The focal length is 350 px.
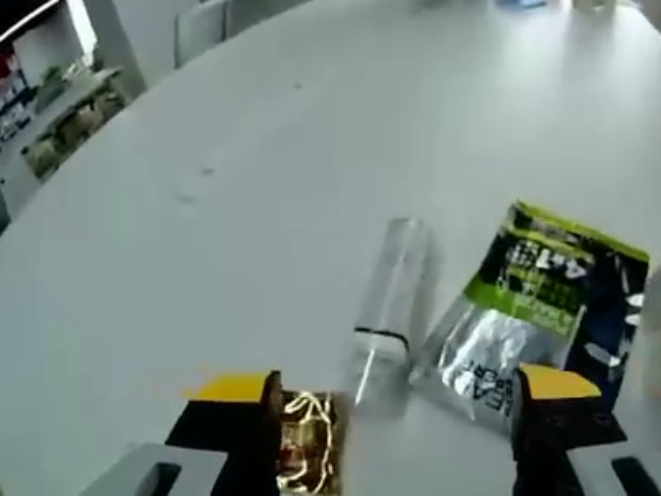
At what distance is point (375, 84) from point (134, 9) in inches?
91.86

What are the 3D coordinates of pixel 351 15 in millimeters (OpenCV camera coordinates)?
(33, -590, 745)

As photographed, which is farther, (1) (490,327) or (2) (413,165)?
(2) (413,165)

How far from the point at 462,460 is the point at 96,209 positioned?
0.51 metres

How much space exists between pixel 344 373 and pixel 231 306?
101mm

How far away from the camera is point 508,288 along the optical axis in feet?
0.64

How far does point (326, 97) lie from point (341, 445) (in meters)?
0.40

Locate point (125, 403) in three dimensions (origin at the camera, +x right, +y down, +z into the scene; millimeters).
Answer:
(-161, 120, 215)

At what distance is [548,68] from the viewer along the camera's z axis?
1.207 feet

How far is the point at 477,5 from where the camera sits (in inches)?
25.20

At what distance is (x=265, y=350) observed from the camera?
21.8 cm

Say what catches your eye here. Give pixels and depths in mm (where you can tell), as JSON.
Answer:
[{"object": "white table", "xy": [235, 165], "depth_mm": 372}, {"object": "clear bottle", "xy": [387, 307]}, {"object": "gold sachet", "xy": [309, 424], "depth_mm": 179}]

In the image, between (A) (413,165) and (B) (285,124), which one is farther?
(B) (285,124)

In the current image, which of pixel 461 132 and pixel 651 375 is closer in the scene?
pixel 651 375

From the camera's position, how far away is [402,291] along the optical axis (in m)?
0.19

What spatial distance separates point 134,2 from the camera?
1.63 m

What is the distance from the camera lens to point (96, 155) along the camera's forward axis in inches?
22.38

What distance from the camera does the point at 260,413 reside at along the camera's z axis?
3.50 inches
